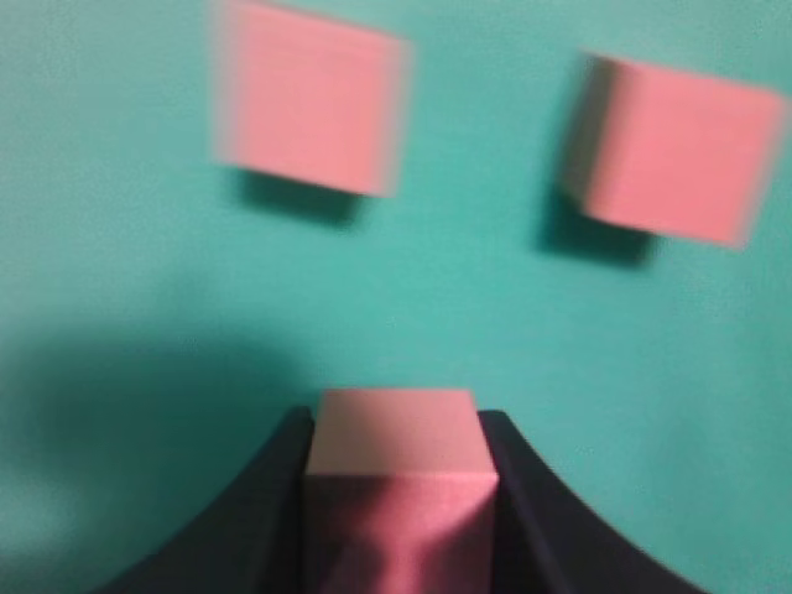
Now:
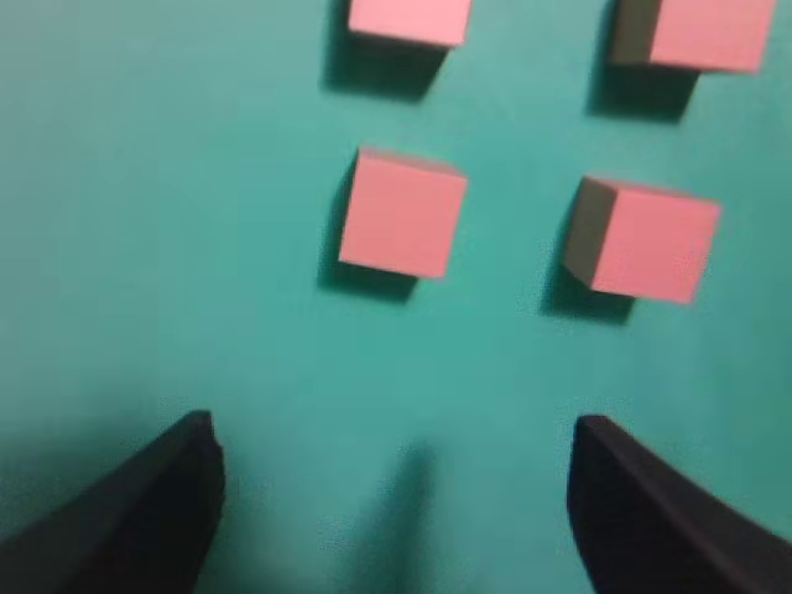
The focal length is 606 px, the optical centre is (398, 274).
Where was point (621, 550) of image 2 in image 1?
on the gripper
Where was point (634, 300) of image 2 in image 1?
[658, 239]
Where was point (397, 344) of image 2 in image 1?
[330, 285]
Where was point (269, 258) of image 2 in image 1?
[153, 160]
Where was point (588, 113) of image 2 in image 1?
out of view
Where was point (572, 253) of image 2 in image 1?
[569, 167]
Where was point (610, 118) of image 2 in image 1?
out of view
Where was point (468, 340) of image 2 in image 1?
[424, 285]
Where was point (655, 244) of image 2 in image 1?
[690, 153]
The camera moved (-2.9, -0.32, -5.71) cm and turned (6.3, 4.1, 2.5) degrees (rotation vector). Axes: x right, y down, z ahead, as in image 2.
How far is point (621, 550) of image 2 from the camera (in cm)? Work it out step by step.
In image 1: it moves with the camera, so can't triangulate
Depth ~ 9.5 cm
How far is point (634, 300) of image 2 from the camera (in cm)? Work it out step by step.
In image 1: (658, 239)
Lens distortion: small
Corrected for the turn = (658, 239) rotated by (-6.3, -4.1, -2.5) degrees = (608, 296)
Parallax in x = 608 - 634 = -26 px
Pixels from centre = 608 - 398 = 210 px
Depth = (focal length * move right - pixels from centre * move ahead) / parallax = (606 * (-2.9) - 210 * (-5.71)) / (-26) = (-1757.4 - (-1199.1)) / (-26) = -558.3 / (-26) = 21.5 cm
